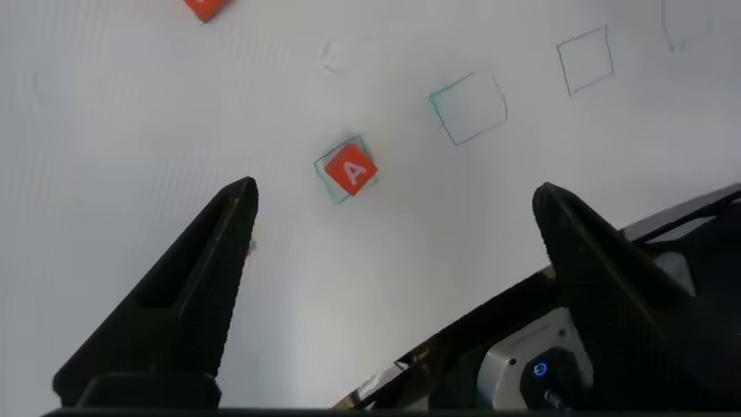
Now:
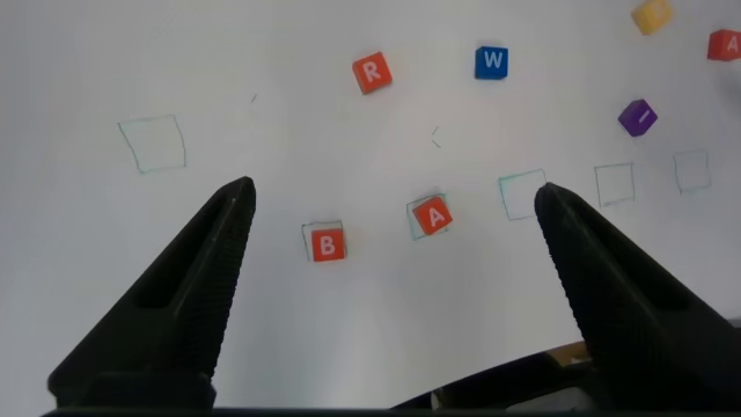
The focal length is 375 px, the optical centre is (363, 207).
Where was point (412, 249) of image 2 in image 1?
[338, 215]
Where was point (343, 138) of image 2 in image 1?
[197, 96]
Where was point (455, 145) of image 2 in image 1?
[360, 64]
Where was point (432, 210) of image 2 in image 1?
[348, 164]
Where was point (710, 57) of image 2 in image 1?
out of view
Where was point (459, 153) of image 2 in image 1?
[368, 74]
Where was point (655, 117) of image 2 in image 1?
out of view
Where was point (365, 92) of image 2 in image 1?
[202, 19]
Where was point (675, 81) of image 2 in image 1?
out of view
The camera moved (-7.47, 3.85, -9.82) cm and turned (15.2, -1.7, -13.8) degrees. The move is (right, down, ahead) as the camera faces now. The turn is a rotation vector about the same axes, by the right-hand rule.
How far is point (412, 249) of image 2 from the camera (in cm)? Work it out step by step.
Match in image 1: (338, 215)
Lens distortion: small
Corrected for the turn = (338, 215) rotated by (-15.2, 1.7, 13.8) degrees = (335, 311)
Parallax in x = 335 - 412 = -77 px
Pixels from centre = 335 - 363 = -28 px
Depth = (focal length × move right - pixels from centre × move ahead) / parallax = (375 × (-7.47) - (-28) × (-9.82)) / (-77) = (-2801.25 - 274.96) / (-77) = -3076.21 / (-77) = 40.0 cm
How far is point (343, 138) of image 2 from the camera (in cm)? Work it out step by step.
Match in image 1: (197, 96)
Lens distortion: small
Corrected for the turn = (197, 96) rotated by (-15.2, 1.7, 13.8) degrees = (236, 166)
Parallax in x = 236 - 343 = -107 px
Pixels from centre = 236 - 363 = -127 px
Depth = (focal length × move right - pixels from centre × move ahead) / parallax = (375 × (-7.47) - (-127) × (-9.82)) / (-107) = (-2801.25 - 1247.14) / (-107) = -4048.39 / (-107) = 37.8 cm
